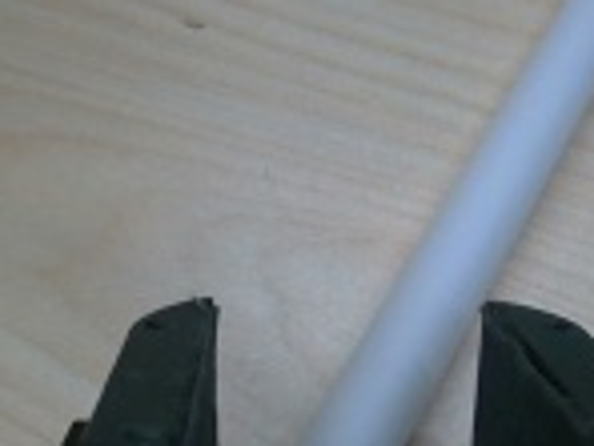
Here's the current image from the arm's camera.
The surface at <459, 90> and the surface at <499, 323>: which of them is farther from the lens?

The surface at <459, 90>

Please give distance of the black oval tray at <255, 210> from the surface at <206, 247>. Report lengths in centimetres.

I don't see any black oval tray in this image.

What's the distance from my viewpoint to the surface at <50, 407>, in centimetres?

12 cm

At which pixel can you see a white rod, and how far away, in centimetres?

<467, 235>, 12 cm

